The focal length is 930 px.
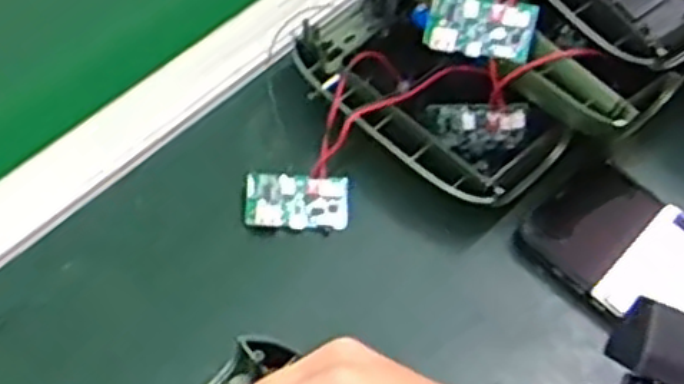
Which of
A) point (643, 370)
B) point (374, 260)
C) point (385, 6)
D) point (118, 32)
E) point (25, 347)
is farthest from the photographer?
point (118, 32)

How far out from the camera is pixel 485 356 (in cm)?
47.2

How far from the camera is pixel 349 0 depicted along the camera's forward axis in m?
0.595

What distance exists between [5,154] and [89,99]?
131 mm

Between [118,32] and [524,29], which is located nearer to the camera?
[524,29]

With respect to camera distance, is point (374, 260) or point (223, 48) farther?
point (223, 48)

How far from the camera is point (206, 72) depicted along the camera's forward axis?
591 millimetres

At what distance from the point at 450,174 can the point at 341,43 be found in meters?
0.120

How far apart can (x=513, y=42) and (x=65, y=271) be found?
26.0cm

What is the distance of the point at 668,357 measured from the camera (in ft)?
1.139

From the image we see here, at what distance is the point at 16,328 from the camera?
46.2 centimetres

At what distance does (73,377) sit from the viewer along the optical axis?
0.456 metres

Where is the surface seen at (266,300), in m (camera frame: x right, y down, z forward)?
(-0.040, 0.057, 0.491)

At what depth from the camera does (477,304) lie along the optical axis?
488 millimetres

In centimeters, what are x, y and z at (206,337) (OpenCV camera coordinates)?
(-7.0, 7.5, 47.7)

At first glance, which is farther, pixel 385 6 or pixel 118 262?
pixel 385 6

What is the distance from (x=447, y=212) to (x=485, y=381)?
0.329ft

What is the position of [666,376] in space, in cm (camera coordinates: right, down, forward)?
(12.2, 6.9, 34.6)

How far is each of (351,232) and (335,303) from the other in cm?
4.1

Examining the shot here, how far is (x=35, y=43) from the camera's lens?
3.922 ft

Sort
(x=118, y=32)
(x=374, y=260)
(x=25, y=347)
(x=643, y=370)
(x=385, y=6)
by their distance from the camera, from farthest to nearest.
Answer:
(x=118, y=32), (x=385, y=6), (x=374, y=260), (x=25, y=347), (x=643, y=370)

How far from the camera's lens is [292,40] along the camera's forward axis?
54.9 cm

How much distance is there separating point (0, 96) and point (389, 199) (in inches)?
32.91
